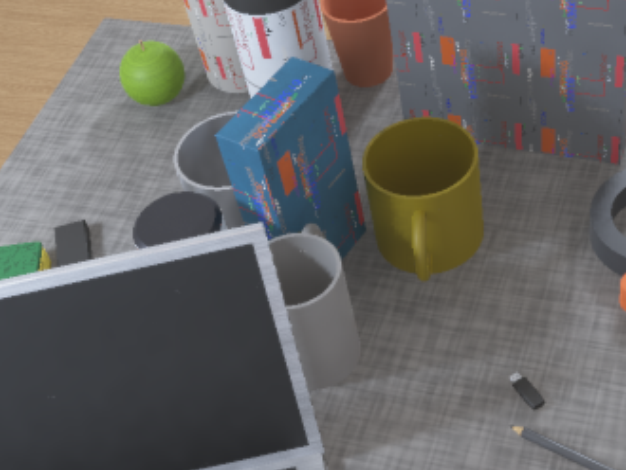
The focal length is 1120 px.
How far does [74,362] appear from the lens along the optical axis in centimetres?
73.2

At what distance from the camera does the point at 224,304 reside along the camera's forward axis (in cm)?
71.9

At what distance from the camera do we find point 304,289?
2.811 ft

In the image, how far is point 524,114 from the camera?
0.941 m

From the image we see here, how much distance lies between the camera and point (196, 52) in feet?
3.753

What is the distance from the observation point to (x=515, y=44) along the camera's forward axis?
0.892 metres
